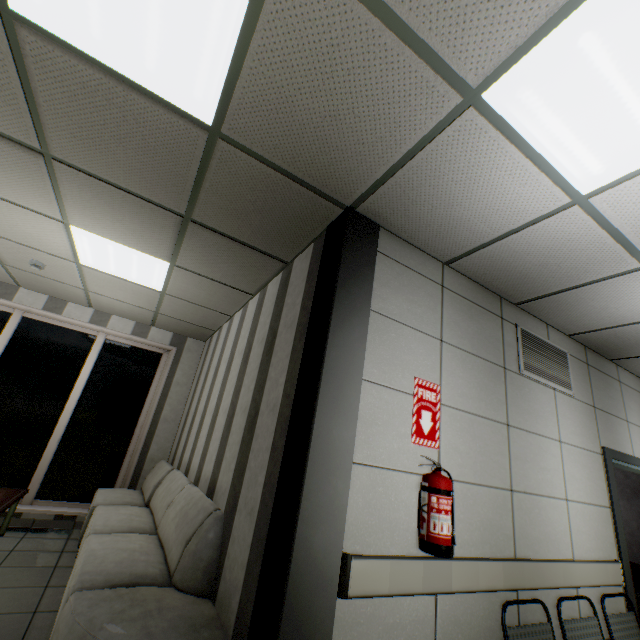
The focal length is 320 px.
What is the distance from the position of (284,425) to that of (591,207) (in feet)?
7.76

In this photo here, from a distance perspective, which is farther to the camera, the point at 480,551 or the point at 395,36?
the point at 480,551

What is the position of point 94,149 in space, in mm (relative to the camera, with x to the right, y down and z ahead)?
(-1553, -1174, 2203)

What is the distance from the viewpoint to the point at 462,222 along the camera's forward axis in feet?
7.42

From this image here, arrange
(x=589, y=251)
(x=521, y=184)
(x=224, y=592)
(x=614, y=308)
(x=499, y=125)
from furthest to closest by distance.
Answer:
(x=614, y=308)
(x=589, y=251)
(x=224, y=592)
(x=521, y=184)
(x=499, y=125)

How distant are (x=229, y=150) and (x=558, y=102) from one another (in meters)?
1.76

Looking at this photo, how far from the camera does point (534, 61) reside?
135 centimetres

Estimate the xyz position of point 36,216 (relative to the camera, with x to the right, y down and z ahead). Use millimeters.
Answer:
(-2769, -1011, 3125)

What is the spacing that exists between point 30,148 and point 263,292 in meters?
2.21

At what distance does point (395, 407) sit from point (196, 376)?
481cm

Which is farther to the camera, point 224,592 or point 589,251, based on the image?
point 589,251

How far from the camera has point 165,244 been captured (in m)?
3.21

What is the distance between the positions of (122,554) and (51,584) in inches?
58.5

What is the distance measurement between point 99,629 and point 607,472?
4390mm

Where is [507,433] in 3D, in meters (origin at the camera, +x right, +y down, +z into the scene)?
(1.54, 0.93, 2.62)

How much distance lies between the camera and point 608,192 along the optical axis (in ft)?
6.09

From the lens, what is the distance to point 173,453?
535 cm

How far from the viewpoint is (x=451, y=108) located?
1574mm

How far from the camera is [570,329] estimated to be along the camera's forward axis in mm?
3441

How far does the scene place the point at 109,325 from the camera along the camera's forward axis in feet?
18.7

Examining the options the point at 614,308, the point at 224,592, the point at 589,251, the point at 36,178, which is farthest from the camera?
the point at 614,308

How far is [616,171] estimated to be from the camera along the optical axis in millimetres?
1730

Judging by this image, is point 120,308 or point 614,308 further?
point 120,308
